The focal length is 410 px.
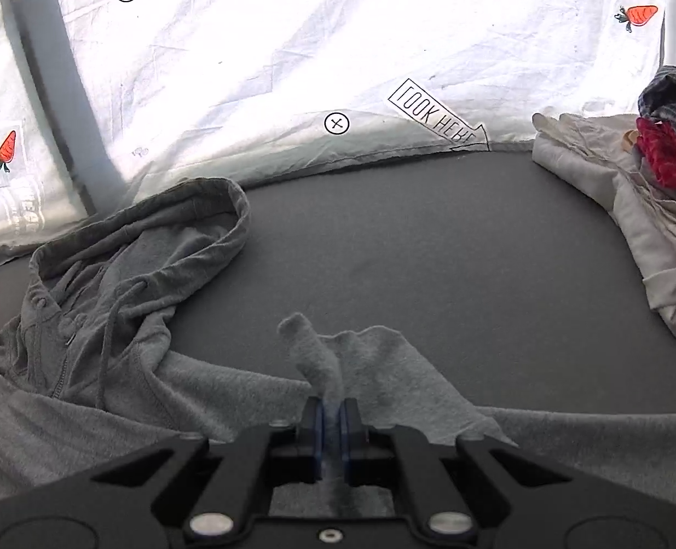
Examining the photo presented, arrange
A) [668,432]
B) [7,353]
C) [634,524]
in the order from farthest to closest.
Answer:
[7,353] → [668,432] → [634,524]

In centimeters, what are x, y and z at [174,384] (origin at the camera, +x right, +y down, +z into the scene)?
(-9.7, 6.4, 22.2)

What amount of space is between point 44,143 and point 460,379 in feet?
1.713

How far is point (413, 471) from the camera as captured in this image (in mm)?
72

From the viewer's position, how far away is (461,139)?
46.2cm

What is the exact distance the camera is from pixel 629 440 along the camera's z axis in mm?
169

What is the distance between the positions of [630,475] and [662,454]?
2.7cm

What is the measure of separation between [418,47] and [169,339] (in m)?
0.400

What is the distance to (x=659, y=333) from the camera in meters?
0.220

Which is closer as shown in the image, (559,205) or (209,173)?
(559,205)

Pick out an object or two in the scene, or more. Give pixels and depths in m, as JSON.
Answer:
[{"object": "grey zip hoodie", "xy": [117, 342], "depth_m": 0.245}, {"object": "white printed sheet", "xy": [299, 62], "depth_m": 0.409}]

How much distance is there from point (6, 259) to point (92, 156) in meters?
0.231

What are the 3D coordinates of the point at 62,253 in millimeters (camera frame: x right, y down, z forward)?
(-307, -29, 381)

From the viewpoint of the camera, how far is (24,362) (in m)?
0.265

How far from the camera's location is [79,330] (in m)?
0.271

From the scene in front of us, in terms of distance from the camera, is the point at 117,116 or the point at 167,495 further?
the point at 117,116

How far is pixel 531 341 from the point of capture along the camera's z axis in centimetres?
23.8

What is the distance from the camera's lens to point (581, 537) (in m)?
0.043
